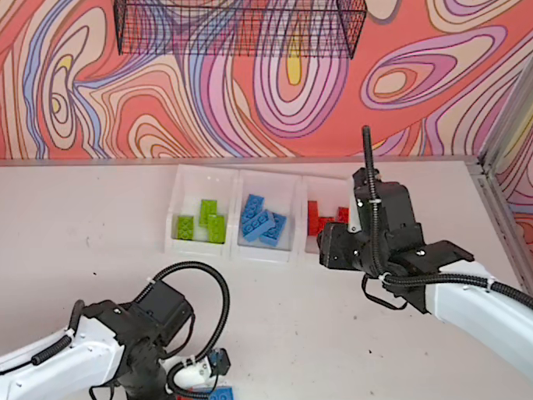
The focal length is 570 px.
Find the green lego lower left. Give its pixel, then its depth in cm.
(216, 225), 111.2 cm
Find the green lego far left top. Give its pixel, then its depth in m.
(211, 219), 1.118 m
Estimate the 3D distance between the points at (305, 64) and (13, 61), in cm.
56.6
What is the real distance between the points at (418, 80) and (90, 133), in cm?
68.8
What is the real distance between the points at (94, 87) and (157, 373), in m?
0.63
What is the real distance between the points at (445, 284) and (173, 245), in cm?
54.0
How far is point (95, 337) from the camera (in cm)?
59.4
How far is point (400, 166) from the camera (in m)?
1.27
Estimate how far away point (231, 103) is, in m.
1.19
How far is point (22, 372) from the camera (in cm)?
51.0
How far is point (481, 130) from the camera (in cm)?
124.2
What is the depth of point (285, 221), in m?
1.12
